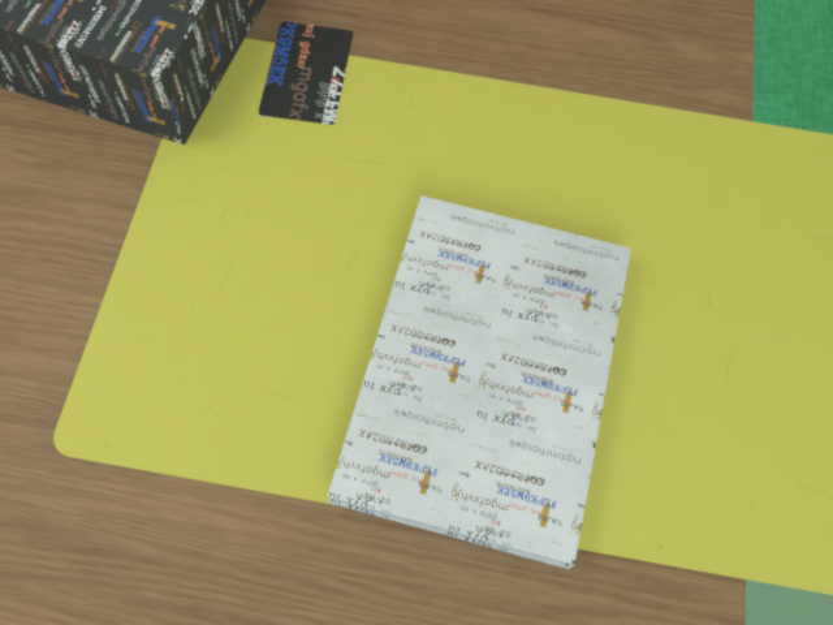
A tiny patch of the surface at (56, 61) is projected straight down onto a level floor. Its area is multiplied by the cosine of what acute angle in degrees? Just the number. 90
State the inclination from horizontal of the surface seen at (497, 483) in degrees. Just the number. 0
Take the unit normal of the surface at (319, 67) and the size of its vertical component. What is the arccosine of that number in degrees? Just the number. 0
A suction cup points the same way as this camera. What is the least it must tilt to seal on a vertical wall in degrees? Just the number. 65
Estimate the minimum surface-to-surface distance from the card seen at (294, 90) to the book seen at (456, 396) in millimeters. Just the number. 90
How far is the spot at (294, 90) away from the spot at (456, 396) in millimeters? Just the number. 254
